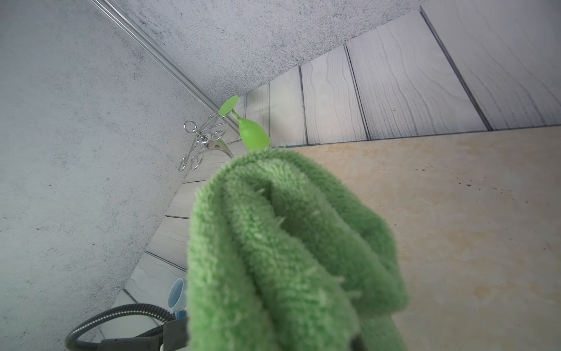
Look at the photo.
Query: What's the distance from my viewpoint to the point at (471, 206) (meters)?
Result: 0.338 m
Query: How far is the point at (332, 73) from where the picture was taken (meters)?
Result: 0.444 m
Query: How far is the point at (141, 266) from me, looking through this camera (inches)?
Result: 26.0 in
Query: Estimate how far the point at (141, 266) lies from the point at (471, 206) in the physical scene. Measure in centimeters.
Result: 87.9 cm
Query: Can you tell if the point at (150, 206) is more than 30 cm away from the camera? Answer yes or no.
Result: Yes
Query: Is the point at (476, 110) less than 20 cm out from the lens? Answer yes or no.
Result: No
